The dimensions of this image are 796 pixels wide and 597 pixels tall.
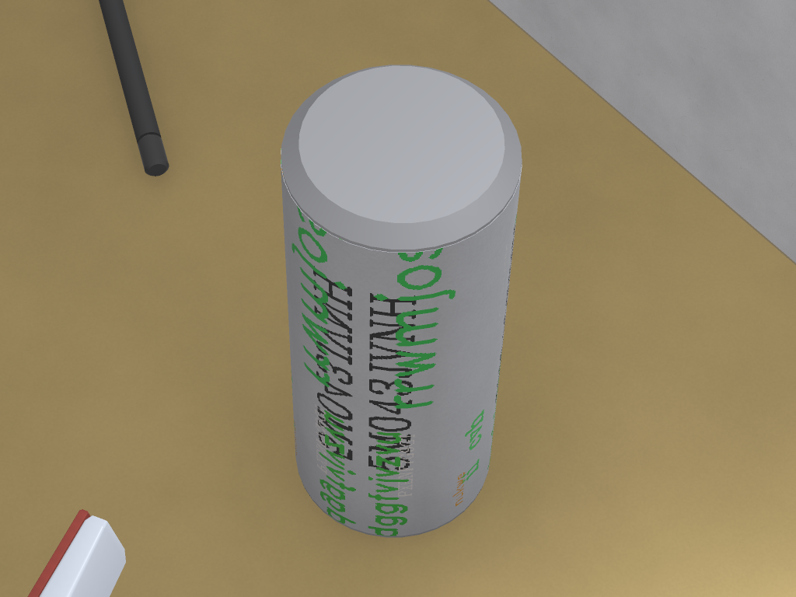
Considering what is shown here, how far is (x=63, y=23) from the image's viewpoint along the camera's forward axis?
0.621 metres

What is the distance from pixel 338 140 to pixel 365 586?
14.0 cm

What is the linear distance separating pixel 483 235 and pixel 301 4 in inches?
9.26

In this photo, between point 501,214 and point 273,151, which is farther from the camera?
point 273,151

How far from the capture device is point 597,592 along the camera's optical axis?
0.504 m

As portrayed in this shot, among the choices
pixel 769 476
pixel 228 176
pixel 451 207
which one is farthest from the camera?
pixel 228 176

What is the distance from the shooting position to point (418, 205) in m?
0.408

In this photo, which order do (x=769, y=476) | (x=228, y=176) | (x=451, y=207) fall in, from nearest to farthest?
(x=451, y=207) < (x=769, y=476) < (x=228, y=176)

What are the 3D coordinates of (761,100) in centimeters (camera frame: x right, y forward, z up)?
(20.2, 106.7, 11.0)

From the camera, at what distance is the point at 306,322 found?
1.464ft

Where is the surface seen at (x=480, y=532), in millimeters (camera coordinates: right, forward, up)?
(22, 514, -63)

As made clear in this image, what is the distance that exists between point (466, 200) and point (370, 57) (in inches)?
8.42

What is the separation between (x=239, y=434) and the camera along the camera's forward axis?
53.1 centimetres

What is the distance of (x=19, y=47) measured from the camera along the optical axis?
0.614 meters

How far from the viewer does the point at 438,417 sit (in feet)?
1.521

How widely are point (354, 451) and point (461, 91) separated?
101mm

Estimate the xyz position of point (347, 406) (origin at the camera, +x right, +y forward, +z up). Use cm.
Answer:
(-1.2, 46.1, -2.6)

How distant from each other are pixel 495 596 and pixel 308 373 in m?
0.086

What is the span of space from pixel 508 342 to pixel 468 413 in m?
0.082

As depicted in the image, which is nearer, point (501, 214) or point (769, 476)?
point (501, 214)

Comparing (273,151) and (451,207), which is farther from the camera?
(273,151)

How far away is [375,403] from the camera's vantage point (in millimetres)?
455

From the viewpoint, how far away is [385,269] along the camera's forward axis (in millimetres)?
412
